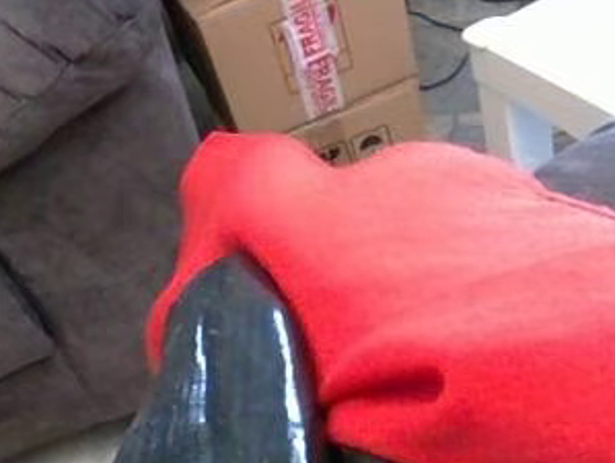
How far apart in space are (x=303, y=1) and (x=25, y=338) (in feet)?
1.533

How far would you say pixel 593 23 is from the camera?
2.693ft

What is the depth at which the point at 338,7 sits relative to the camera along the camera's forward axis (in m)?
0.955

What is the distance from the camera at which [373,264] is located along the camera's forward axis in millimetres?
71

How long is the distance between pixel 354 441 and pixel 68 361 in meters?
0.865

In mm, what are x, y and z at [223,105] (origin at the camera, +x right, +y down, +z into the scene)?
(-101, -145, 988)

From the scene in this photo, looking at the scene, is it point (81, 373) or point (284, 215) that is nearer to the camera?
point (284, 215)

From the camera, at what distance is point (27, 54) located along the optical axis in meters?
0.658

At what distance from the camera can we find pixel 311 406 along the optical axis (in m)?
0.062

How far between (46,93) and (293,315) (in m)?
0.646

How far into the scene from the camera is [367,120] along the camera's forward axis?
1036mm

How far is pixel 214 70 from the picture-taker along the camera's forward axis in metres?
0.952

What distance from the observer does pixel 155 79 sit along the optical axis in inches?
28.99

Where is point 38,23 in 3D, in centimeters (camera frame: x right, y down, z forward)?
(-21.4, -16.4, 65.9)

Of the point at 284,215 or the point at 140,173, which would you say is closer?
the point at 284,215

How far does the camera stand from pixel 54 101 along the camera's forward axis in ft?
2.220

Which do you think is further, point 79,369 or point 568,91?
point 79,369

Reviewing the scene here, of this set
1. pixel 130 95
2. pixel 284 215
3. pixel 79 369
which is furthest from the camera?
pixel 79 369

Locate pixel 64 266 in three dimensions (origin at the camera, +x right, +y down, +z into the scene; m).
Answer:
(-0.241, 0.034, 0.806)

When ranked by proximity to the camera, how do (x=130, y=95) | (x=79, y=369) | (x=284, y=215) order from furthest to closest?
1. (x=79, y=369)
2. (x=130, y=95)
3. (x=284, y=215)

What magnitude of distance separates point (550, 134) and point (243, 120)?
334 mm

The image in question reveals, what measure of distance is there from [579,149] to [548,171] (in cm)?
1.5

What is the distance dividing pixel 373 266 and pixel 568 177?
289 mm
